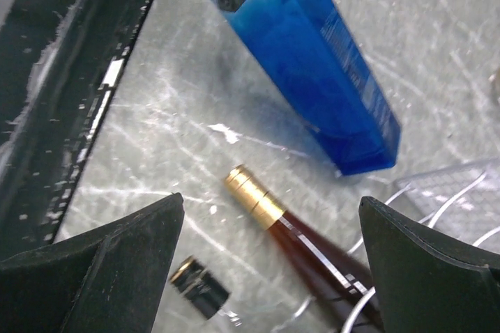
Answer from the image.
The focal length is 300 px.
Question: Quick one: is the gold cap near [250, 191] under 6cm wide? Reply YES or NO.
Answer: YES

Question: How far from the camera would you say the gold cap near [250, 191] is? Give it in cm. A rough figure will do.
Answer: roughly 28cm

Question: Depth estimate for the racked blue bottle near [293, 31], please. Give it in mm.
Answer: roughly 213mm

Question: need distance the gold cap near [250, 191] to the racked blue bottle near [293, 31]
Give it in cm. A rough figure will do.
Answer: roughly 14cm

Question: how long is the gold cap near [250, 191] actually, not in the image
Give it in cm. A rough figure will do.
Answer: roughly 6cm

